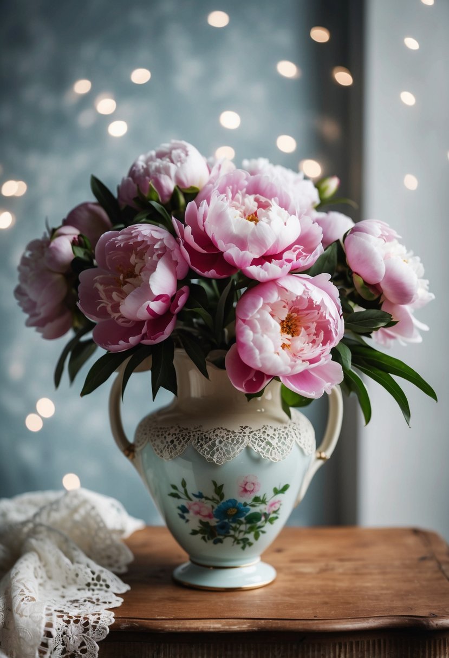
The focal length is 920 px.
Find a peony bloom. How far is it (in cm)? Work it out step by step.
Pixel: (247, 230)
Endpoints: (173, 222), (320, 238)
Apparent size = √((320 − 173)² + (238 − 222)²) = 148 px
Physical size ≈ 12.9 cm
Depth = focal length × physical size / apparent size = 920 × 12.9 / 148 = 80.2 cm
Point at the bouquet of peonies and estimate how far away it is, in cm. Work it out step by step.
Pixel: (226, 282)
Endpoints: (25, 252), (423, 305)
Apparent size = √((423 − 25)² + (305 − 252)²) = 402 px
Physical size ≈ 36.4 cm
Depth = focal length × physical size / apparent size = 920 × 36.4 / 402 = 83.3 cm
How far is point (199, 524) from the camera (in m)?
0.88
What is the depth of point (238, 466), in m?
0.85
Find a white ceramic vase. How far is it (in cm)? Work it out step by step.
Pixel: (223, 471)
Endpoints: (180, 350), (246, 587)
Apparent size = √((246 − 180)² + (587 − 350)²) = 246 px
Physical size ≈ 23.7 cm
Depth = focal length × physical size / apparent size = 920 × 23.7 / 246 = 88.6 cm
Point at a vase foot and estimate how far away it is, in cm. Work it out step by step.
Pixel: (225, 576)
Endpoints: (173, 576), (274, 576)
Apparent size = 274 − 173 = 101 px
Physical size ≈ 10.1 cm
Depth = focal length × physical size / apparent size = 920 × 10.1 / 101 = 92.0 cm
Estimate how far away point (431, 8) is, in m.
1.24
